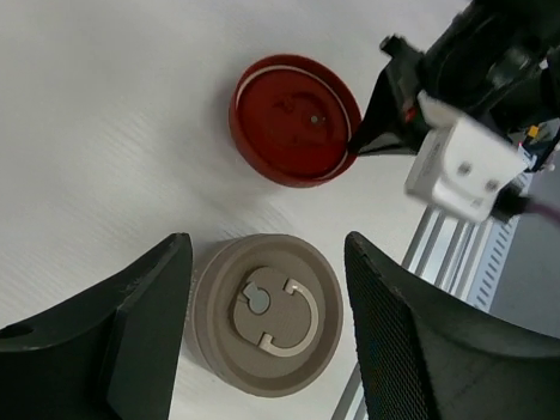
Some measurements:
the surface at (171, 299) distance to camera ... 12.2 centimetres
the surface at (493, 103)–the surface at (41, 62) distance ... 31.3 centimetres
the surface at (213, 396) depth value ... 37.4 centimetres
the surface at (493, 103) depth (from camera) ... 29.0 centimetres
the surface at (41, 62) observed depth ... 33.0 centimetres
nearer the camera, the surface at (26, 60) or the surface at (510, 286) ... the surface at (26, 60)
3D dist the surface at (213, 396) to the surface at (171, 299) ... 28.1 centimetres
